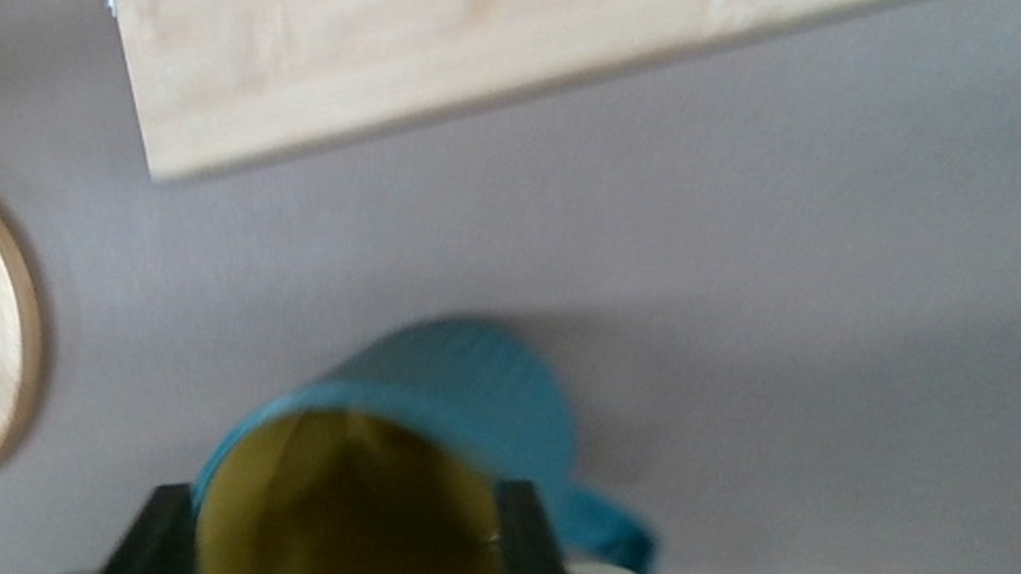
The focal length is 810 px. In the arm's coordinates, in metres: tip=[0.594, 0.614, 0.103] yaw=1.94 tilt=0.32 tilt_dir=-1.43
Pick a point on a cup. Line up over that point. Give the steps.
Cup: pixel (347, 522)
Going straight down, the gripper lands at: (457, 393)
Gap right in the image ≈ -0.024 m
Gap up in the image ≈ -0.031 m
Image right, in the arm's axes = (cos(yaw), sin(yaw)) = (cos(1.94), sin(1.94)) = (-0.361, 0.933)
Image up, in the arm's axes = (-sin(yaw), cos(yaw)) = (-0.933, -0.361)
Move = gap right × image right + gap up × image up = -0.024 × (-0.361, 0.933) + (-0.031) × (-0.933, -0.361) = (0.038, -0.011) m
Goal = tip + move = (0.594, 0.614) + (0.038, -0.011) = (0.632, 0.603) m
Length of the move = √(0.038² + (-0.011)²) = 0.040 m
Lined up before the move (within 0.02 m)? 0.040 ≥ 0.02, so no
